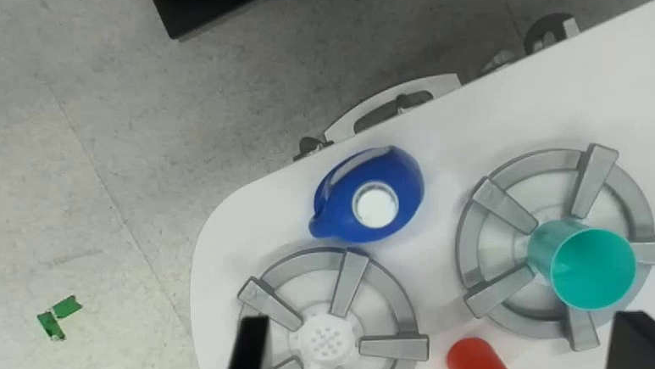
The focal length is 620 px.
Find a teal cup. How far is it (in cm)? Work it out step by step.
Position in the image: (581, 256)
Edges: (527, 251), (634, 281)
Apparent size = sqrt((634 - 527)**2 + (281 - 251)**2) = 111 px
Actual size ~ 6.9 cm
Depth = focal length * actual size / apparent size = 620 * 6.9 / 111 = 38.5 cm
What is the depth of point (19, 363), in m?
0.964
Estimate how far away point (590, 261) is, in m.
0.382
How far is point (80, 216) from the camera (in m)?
0.916
